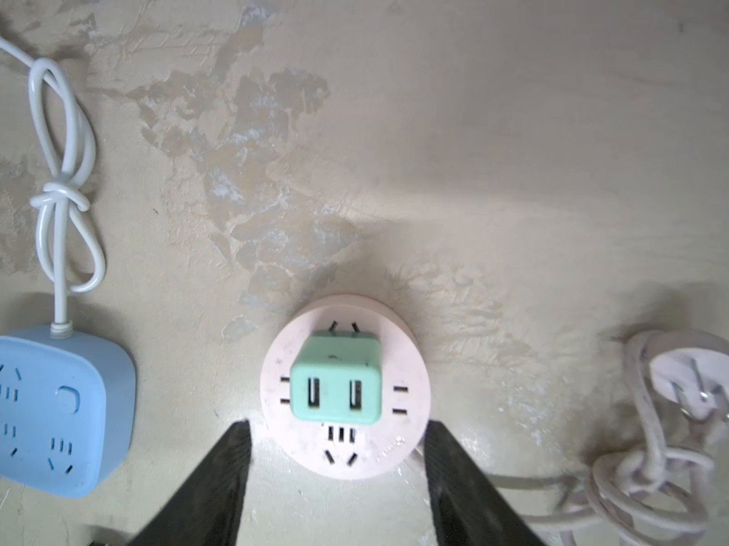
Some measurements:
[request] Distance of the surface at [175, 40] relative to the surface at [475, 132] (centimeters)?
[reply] 19.7 cm
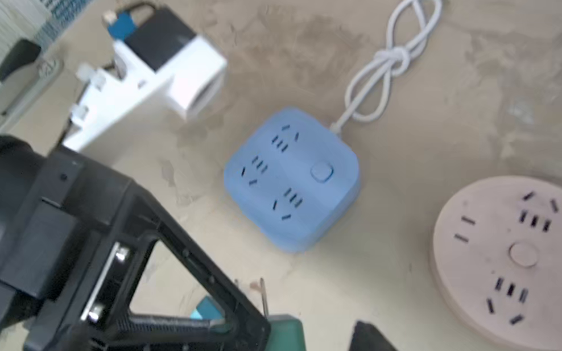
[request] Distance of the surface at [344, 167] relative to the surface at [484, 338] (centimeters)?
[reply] 13.7 cm
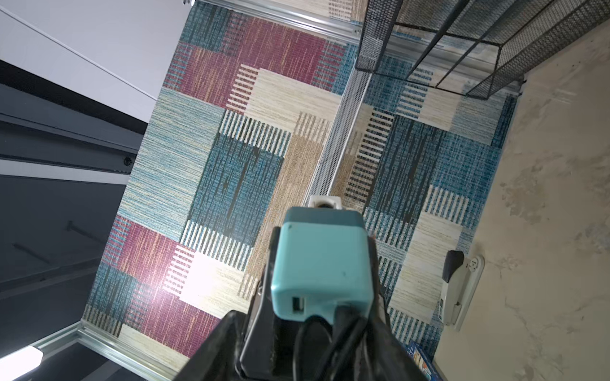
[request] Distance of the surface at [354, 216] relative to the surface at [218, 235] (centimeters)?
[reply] 66.0 cm
